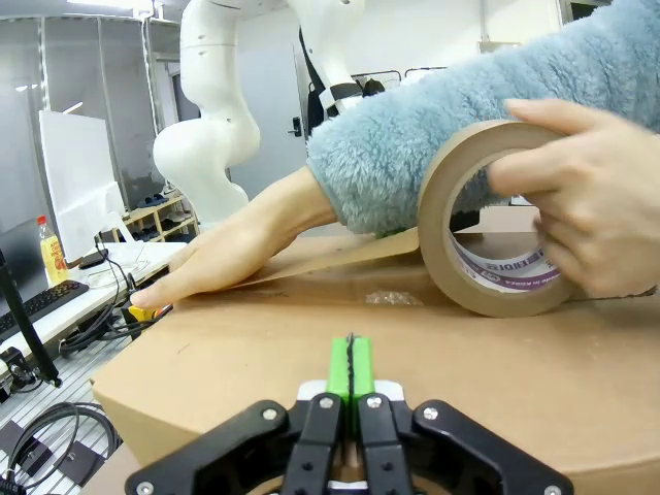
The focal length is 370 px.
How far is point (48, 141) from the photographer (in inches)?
24.81

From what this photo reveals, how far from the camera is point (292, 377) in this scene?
0.170m

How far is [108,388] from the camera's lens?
170 millimetres

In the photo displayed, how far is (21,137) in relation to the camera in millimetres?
1848

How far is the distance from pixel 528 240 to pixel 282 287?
20.6 cm

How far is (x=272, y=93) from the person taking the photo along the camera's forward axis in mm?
3634

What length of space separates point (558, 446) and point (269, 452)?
0.103 meters

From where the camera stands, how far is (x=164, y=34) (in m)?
3.149

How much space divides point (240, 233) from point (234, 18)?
1.747 ft

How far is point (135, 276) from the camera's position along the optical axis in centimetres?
86.1

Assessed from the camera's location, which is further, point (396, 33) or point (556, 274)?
point (396, 33)

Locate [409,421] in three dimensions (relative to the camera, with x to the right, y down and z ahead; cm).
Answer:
(2.3, 4.8, 9.7)

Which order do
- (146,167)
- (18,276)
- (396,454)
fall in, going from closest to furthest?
(396,454), (18,276), (146,167)

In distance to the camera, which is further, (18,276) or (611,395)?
(18,276)

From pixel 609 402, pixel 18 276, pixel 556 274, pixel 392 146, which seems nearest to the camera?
pixel 609 402

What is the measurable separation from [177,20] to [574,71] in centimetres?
426.6

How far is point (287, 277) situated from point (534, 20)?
13.742 ft

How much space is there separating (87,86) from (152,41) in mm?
1013

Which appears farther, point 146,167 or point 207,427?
point 146,167

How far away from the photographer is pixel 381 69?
3566 millimetres

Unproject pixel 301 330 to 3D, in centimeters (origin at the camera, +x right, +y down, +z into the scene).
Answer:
(-1.6, 4.3, 20.8)

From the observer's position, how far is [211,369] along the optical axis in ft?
0.597

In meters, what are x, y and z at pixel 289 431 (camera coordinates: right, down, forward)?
(-0.012, 0.050, 0.097)
